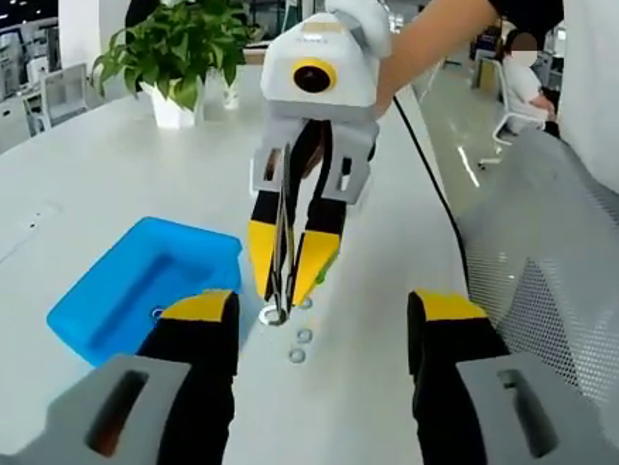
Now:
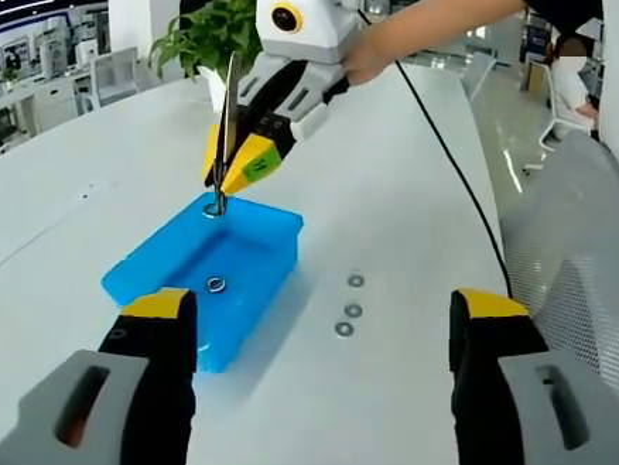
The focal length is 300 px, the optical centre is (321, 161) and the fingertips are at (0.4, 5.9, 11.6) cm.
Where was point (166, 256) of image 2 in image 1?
[109, 286]
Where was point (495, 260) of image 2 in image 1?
[458, 263]
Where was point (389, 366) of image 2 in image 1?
[347, 389]
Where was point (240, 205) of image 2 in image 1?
[179, 230]
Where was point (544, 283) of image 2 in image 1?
[511, 281]
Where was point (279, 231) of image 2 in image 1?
[218, 254]
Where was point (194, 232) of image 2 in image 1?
[136, 259]
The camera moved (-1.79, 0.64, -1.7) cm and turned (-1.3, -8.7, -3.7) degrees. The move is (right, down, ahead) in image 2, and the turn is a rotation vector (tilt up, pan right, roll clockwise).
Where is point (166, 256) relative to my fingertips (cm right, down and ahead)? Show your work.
Match in image 1: (109, 286)
Lens distortion: too large to triangulate
Depth ≈ 25.7 cm
Right of the camera ≈ -15.3 cm
Down from the camera ≈ 9.4 cm
From the fingertips = (right, down, depth) − fingertips = (-15.3, 9.4, 25.7) − (0.4, 5.9, 11.6) = (-15.7, 3.5, 14.1) cm
Between the fingers? no
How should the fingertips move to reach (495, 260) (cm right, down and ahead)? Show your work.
Match in image 1: (458, 263)
Lens distortion: too large to triangulate
Depth ≈ 28.5 cm
Right of the camera ≈ 19.8 cm
Down from the camera ≈ 11.3 cm
From the fingertips = (right, down, depth) − fingertips = (19.8, 11.3, 28.5) − (0.4, 5.9, 11.6) = (19.4, 5.4, 16.9) cm
Between the fingers? no
